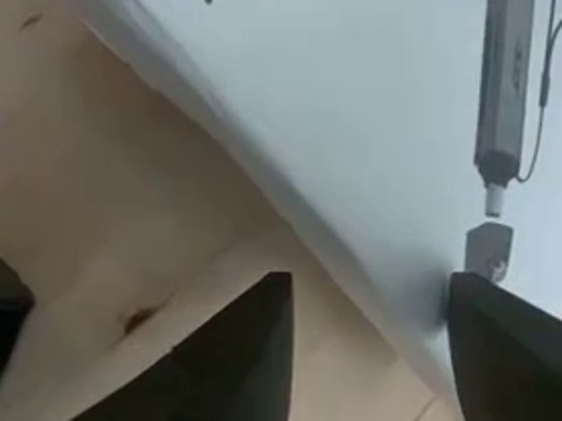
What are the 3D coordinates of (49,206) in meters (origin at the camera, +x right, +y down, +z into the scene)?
(-0.034, -0.001, 0.097)

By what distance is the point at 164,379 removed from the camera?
0.225ft

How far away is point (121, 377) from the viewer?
109 mm

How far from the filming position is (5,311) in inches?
2.65

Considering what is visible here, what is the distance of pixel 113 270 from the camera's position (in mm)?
105

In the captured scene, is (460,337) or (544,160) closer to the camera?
(460,337)

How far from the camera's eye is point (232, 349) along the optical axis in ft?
0.249

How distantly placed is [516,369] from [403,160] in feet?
0.116

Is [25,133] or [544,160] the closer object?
[25,133]

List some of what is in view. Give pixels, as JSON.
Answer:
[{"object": "box", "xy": [440, 351]}]

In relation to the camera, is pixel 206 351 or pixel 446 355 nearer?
pixel 206 351

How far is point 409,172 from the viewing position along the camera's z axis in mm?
100

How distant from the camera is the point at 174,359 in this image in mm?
74

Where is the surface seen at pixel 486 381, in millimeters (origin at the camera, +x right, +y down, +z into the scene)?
(28, 23, 87)

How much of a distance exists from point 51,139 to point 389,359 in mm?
91

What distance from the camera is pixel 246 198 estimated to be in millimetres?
117

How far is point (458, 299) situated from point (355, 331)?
4.4 cm

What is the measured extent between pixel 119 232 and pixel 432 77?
0.054m
